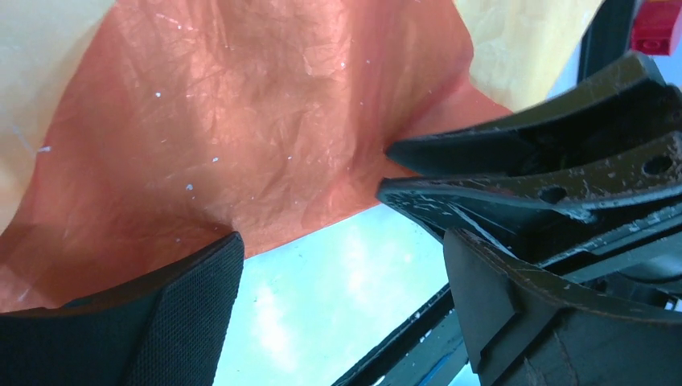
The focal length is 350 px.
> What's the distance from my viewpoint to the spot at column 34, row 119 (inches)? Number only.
3.7
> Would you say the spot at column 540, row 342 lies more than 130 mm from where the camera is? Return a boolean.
false
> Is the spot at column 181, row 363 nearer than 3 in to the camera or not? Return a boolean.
false
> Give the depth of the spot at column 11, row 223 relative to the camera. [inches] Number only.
3.8
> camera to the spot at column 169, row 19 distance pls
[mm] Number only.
105
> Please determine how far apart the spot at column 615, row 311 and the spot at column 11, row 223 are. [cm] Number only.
14.7
